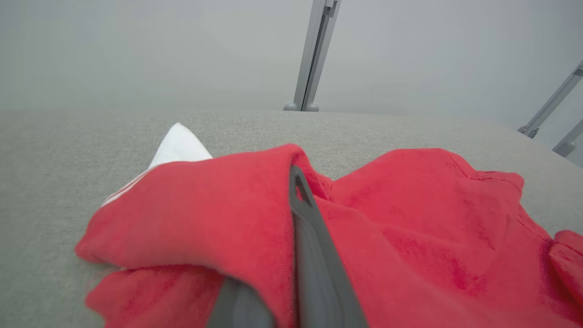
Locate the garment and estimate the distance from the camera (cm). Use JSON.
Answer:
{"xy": [409, 228], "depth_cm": 17.7}

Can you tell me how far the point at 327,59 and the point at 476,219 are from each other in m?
0.505

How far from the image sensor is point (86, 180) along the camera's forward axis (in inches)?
6.83

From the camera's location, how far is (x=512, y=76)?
745 mm

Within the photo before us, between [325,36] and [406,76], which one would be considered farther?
[406,76]

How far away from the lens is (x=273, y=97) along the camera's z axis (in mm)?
606

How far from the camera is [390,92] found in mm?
686

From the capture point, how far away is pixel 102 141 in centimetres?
21.5

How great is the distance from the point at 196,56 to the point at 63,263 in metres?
0.484

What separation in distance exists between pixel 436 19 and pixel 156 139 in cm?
71.1

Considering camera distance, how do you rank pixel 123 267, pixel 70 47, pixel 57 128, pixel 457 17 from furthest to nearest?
pixel 457 17, pixel 70 47, pixel 57 128, pixel 123 267

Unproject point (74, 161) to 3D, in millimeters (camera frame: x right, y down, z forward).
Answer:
(-191, 2, 188)

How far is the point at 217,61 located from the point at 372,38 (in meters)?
0.394

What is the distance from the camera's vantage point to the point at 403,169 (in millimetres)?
227

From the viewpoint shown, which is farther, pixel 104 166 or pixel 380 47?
pixel 380 47

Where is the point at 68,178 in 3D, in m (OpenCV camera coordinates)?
(-0.179, 0.016, 0.172)

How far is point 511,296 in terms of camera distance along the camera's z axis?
0.144 meters

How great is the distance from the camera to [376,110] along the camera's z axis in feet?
2.363
